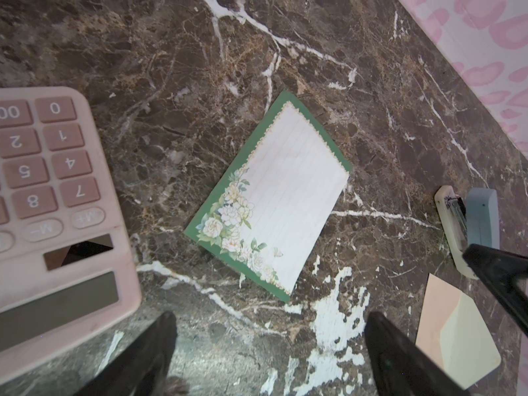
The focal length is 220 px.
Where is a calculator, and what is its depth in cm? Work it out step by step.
Location: (30, 191)
Opposite edges: (51, 87), (51, 357)
Apparent size = 357 - 87 = 270 px
Physical size ≈ 14.7 cm
Distance = focal length × physical size / apparent size = 220 × 14.7 / 270 = 12.0 cm
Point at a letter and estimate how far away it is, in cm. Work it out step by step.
Location: (287, 199)
Opposite edges: (233, 269), (327, 134)
Apparent size = √((327 - 233)² + (269 - 134)²) = 165 px
Physical size ≈ 17.0 cm
Distance = focal length × physical size / apparent size = 220 × 17.0 / 165 = 22.7 cm
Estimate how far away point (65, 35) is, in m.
0.153
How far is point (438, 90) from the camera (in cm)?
37.8
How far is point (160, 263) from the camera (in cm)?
17.8
